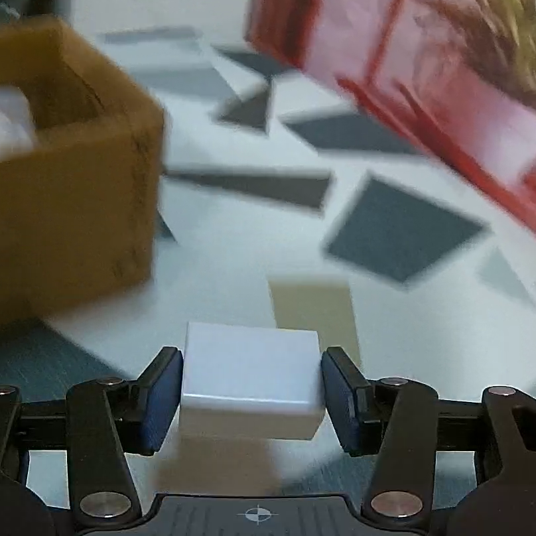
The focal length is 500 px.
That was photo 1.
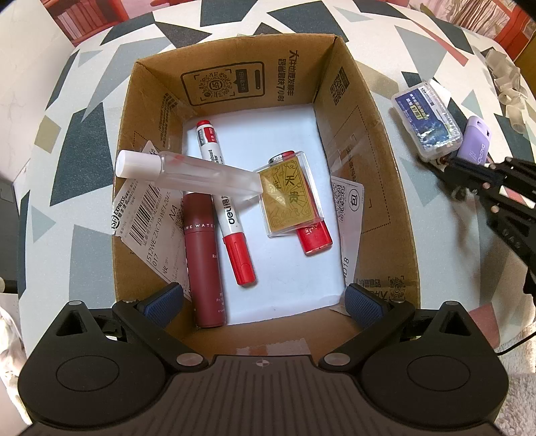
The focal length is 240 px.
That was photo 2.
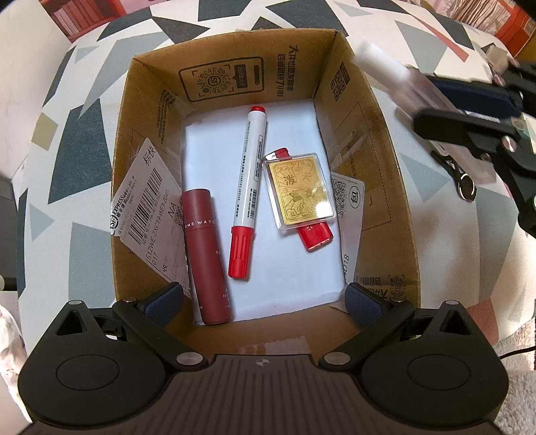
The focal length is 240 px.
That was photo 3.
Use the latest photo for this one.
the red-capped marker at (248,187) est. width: 0.016m
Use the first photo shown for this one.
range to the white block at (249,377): 0.126m
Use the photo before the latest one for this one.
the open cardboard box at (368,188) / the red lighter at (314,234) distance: 0.063m
